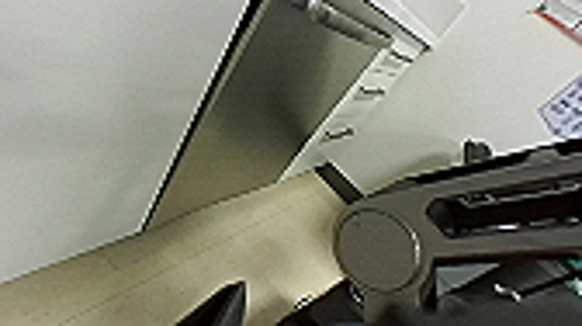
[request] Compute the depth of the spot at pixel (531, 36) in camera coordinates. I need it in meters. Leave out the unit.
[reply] 1.229
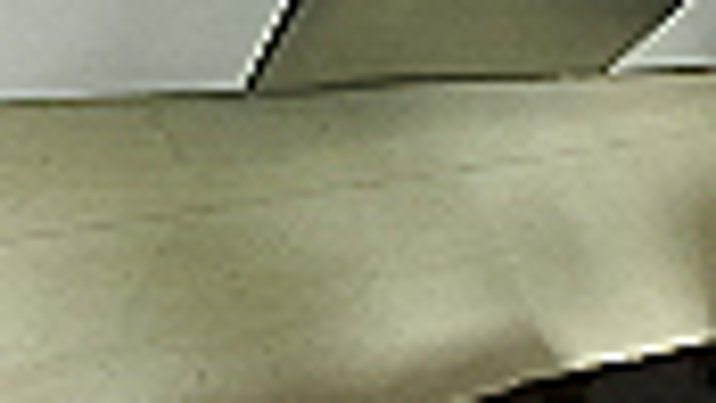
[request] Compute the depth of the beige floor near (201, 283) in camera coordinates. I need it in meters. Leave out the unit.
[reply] 0.865
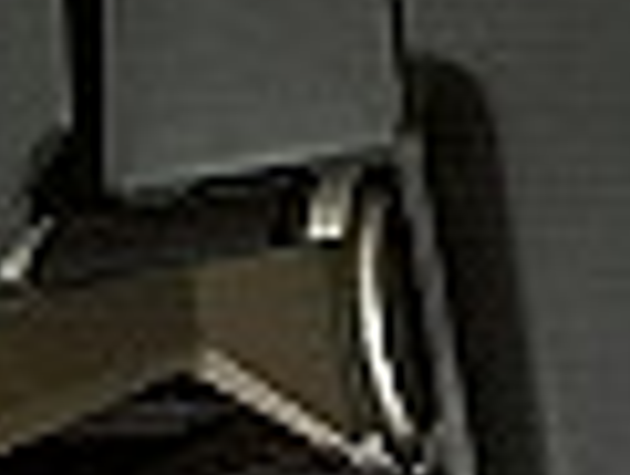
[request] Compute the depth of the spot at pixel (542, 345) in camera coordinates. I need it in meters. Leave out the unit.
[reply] 0.408
